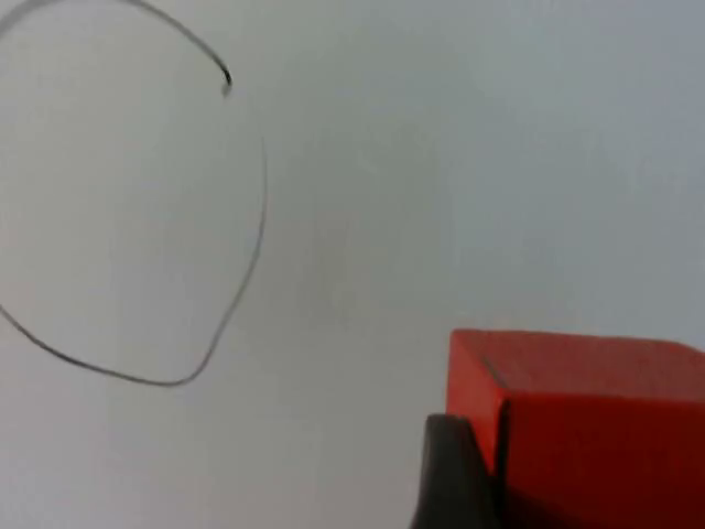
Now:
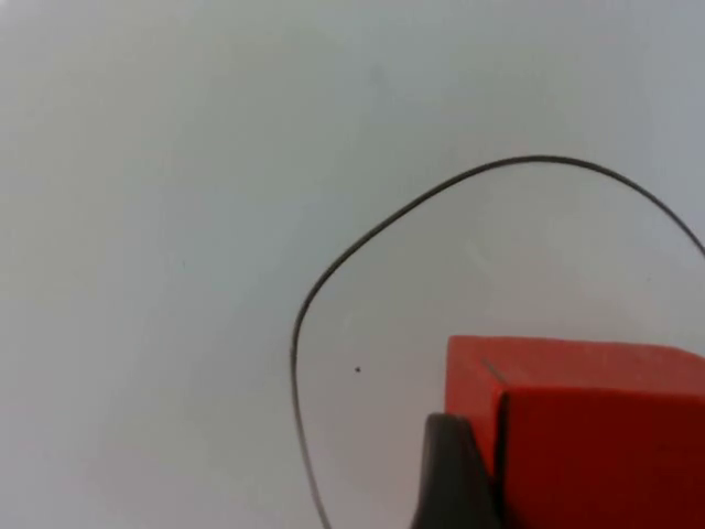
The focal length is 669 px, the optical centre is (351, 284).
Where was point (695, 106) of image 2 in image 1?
out of view
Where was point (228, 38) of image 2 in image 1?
out of view
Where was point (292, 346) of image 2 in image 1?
out of view
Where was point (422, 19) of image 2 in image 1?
out of view
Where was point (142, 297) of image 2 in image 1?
out of view
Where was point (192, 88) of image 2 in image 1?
out of view
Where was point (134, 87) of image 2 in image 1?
out of view
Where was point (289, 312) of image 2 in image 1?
out of view
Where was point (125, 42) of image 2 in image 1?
out of view
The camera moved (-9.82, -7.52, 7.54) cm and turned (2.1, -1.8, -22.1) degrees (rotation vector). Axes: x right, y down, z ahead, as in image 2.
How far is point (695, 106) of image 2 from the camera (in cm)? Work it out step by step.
In image 1: out of view, so can't triangulate
Depth by eye ≈ 15.8 cm
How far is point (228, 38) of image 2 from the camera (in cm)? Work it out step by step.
In image 1: out of view, so can't triangulate
Depth by eye ≈ 16.1 cm
